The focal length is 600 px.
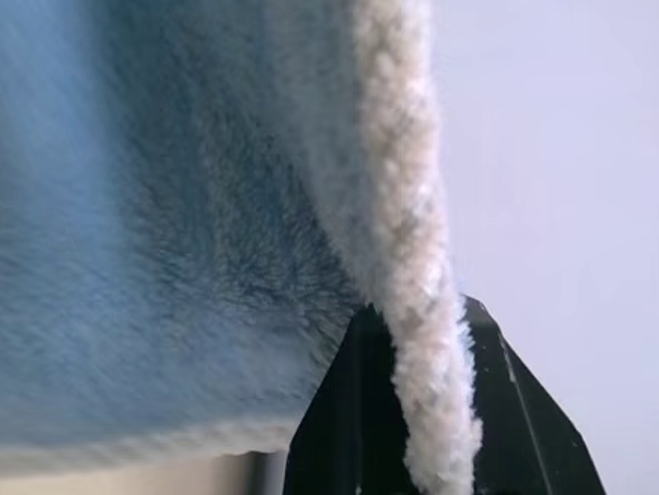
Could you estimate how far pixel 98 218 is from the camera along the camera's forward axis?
0.10 m

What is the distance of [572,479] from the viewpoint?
0.06m

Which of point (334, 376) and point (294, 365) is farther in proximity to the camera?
point (294, 365)

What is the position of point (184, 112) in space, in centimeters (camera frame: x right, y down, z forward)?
(-2.4, -2.2, 10.1)

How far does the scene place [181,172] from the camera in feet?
0.33

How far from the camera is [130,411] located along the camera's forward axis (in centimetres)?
10.8

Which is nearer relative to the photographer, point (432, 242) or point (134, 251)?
point (432, 242)

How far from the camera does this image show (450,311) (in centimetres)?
6.6

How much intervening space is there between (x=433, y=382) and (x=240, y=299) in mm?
45

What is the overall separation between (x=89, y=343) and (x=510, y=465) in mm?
76

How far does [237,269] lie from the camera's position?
0.324 ft

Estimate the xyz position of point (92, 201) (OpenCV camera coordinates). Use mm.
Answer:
(-41, -8, 104)

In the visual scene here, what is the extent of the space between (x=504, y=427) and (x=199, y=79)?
0.07 metres

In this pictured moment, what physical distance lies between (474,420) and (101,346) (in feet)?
0.23

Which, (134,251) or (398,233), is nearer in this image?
(398,233)

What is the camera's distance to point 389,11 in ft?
0.20

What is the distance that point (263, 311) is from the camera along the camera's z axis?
98 mm

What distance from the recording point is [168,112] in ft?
0.33

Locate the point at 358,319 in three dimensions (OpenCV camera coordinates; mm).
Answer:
(4, 9, 74)

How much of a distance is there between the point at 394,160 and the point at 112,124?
0.06m
